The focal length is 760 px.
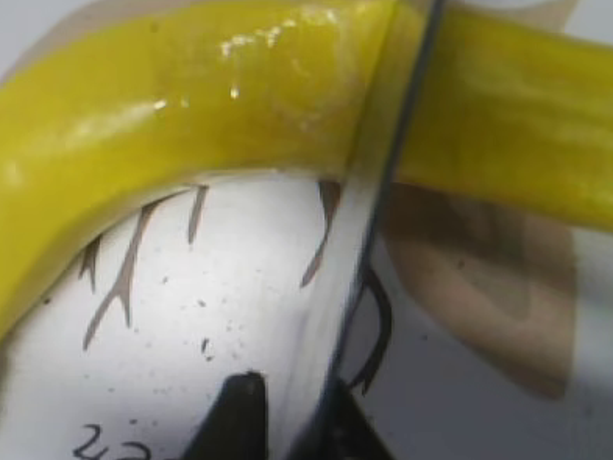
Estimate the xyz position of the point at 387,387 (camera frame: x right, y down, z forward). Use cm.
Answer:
(1.5, 3.0, 14.6)

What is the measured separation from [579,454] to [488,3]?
0.085m

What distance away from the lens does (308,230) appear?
0.475 feet

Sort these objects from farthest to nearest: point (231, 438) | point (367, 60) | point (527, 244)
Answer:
1. point (527, 244)
2. point (367, 60)
3. point (231, 438)

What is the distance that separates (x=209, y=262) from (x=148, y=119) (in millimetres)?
37

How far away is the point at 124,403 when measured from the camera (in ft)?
0.483

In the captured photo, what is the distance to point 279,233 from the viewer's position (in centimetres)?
14.4

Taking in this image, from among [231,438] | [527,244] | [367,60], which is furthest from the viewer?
[527,244]

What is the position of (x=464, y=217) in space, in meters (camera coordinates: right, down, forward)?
(0.029, -0.002, 0.144)

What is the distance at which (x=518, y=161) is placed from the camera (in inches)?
4.73

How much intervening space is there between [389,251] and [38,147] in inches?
2.57

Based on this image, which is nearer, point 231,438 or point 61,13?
point 231,438

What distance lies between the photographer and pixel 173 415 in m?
0.147

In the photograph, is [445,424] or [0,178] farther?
[445,424]

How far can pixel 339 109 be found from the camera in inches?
4.68

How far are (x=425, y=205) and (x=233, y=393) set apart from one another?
0.054m

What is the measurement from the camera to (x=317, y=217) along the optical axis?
5.71 inches

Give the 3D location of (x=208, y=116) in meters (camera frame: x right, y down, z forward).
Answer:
(-0.015, -0.018, 0.118)

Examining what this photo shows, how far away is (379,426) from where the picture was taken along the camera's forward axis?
14.7 cm

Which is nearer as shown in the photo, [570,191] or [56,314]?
[570,191]

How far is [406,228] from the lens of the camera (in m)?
0.144

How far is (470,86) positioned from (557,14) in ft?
0.109

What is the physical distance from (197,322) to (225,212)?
0.022 meters
